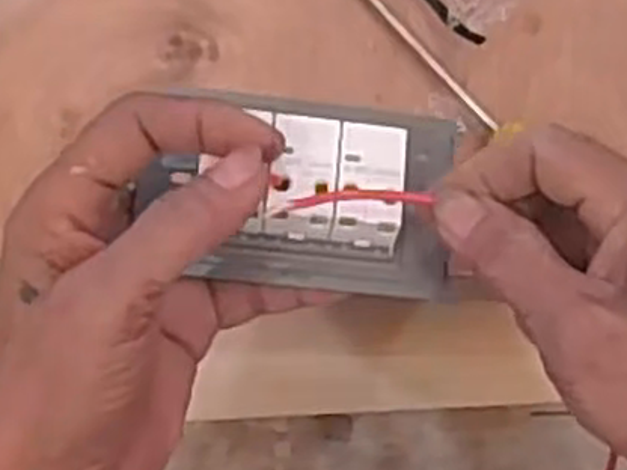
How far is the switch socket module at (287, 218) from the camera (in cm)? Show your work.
Endpoints: (132, 212), (445, 247)
Real size ≈ 11.3 cm
Apparent size = √((445 - 132)² + (247 - 212)²) = 315 px
Focal length ≈ 1090 px
Distance = focal length · real size / apparent size = 1090 · 11.3 / 315 = 39.1 cm
